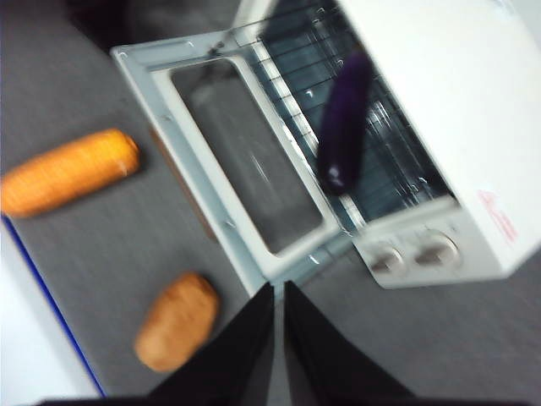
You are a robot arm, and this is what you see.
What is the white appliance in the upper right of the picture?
A toaster oven
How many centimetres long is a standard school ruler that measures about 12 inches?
About 30 centimetres
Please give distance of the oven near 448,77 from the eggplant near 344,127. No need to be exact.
11 centimeters
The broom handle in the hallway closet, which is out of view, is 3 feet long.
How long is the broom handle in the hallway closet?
The broom handle is 3 feet long.
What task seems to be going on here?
Moving toy food in or out of an oven
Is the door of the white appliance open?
Yes, it's open.
